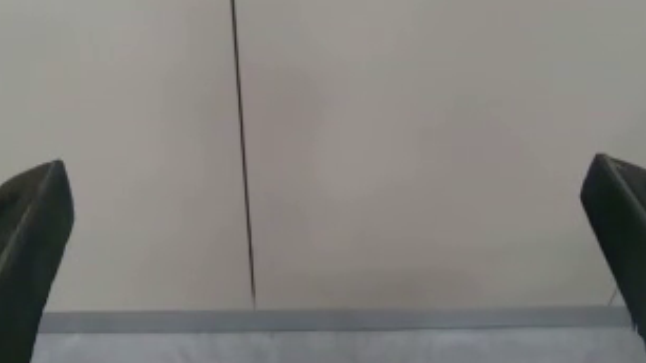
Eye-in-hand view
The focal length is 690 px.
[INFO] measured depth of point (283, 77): 58.2 cm
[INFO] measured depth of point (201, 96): 58.7 cm
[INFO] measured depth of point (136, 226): 68.5 cm
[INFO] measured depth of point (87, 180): 63.9 cm
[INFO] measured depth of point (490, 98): 61.2 cm
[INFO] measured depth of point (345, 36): 56.1 cm
